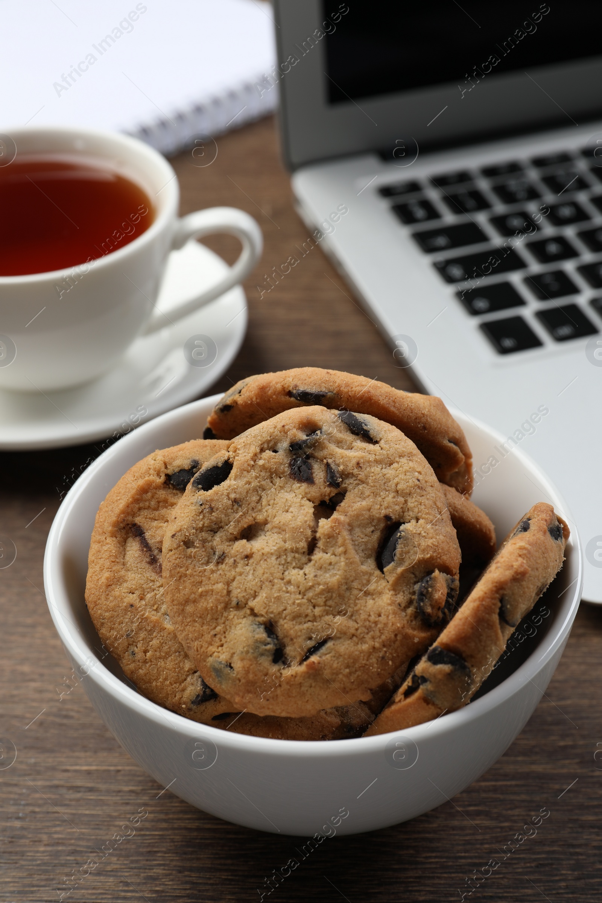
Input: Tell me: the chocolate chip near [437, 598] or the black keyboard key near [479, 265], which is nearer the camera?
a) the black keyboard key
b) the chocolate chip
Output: b
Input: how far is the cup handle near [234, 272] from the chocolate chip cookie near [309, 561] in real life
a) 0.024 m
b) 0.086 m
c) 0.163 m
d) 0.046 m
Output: c
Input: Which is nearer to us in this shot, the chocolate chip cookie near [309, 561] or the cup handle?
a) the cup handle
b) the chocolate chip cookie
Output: b
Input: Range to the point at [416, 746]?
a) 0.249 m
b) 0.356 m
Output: a
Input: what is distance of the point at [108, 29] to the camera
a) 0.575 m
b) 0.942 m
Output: a
